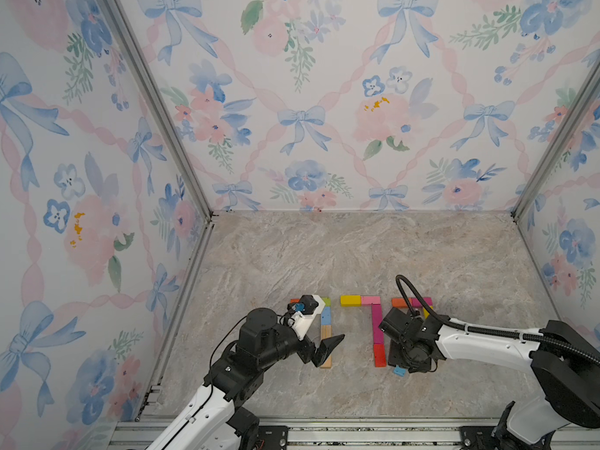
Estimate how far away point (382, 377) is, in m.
0.859
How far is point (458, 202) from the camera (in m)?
1.249
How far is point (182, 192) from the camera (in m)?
1.111
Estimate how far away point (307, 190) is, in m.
1.197
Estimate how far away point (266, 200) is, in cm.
123.7
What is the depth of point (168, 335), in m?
0.978
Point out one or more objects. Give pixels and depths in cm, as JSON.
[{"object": "pink block", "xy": [366, 300], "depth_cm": 99.4}, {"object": "red block", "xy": [379, 350], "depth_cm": 89.6}, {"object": "yellow block", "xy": [345, 300], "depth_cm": 99.4}]
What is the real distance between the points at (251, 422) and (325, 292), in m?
0.438
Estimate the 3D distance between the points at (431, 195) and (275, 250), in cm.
61.1
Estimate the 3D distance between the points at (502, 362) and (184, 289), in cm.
96.0
